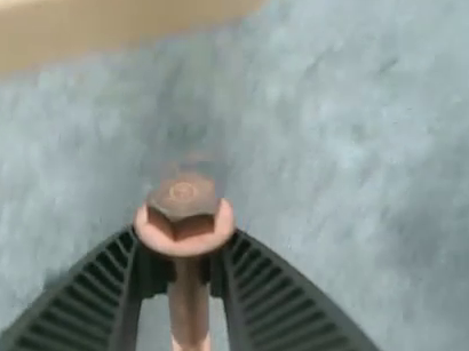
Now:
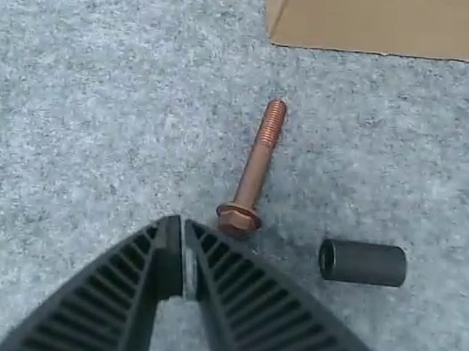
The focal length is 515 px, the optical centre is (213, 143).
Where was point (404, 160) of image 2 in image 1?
[114, 168]
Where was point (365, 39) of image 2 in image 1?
[43, 58]
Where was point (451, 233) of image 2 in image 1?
hidden
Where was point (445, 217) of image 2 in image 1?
hidden
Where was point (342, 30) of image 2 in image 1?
[12, 60]
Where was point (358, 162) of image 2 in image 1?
[68, 188]
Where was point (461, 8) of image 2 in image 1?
[113, 15]
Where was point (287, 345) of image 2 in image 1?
on the gripper
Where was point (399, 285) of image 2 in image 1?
hidden
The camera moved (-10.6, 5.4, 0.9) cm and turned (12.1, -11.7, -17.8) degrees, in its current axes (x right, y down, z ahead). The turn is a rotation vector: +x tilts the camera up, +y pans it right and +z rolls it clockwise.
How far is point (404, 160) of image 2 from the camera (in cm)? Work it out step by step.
In image 1: (114, 168)
Lens distortion: small
Corrected for the turn = (114, 168) rotated by (-12.1, 11.7, 17.8) degrees = (198, 261)
Shift in x = 198 - 404 = -206 px
Pixels from centre = 198 - 213 = -15 px
Depth = (focal length * move right - pixels from centre * move ahead) / shift = (515 * (-10.6) - (-15) * 0.9) / (-206) = (-5459 - (-13.5)) / (-206) = -5445.5 / (-206) = 26.4 cm
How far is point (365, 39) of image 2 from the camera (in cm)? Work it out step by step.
In image 1: (43, 58)
Lens distortion: small
Corrected for the turn = (43, 58) rotated by (-12.1, 11.7, 17.8) degrees = (170, 138)
Shift in x = 170 - 365 = -195 px
Pixels from centre = 170 - 213 = -43 px
Depth = (focal length * move right - pixels from centre * move ahead) / shift = (515 * (-10.6) - (-43) * 0.9) / (-195) = (-5459 - (-38.7)) / (-195) = -5420.3 / (-195) = 27.8 cm
